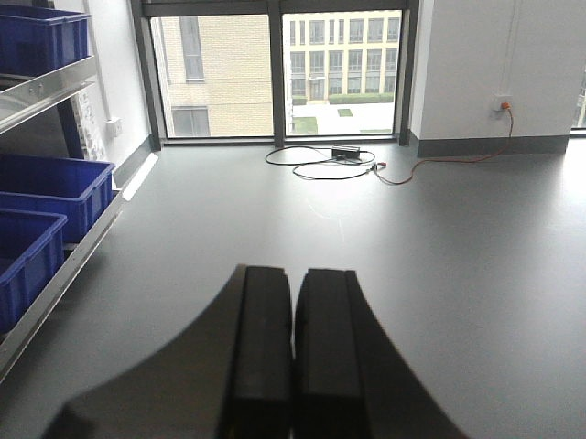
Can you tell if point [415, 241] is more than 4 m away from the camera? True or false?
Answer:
False
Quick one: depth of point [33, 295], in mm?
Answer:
The depth of point [33, 295] is 1261 mm.
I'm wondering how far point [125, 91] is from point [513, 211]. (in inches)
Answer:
The vector from point [513, 211] to point [125, 91] has a length of 84.2 in.
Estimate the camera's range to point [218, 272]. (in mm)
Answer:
Along the camera's viewing axis, point [218, 272] is 1732 mm out.
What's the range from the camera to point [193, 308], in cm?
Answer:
Point [193, 308] sits 154.4 cm from the camera.
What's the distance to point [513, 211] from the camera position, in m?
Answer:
From the viewpoint of this photo, point [513, 211] is 2.070 m away.
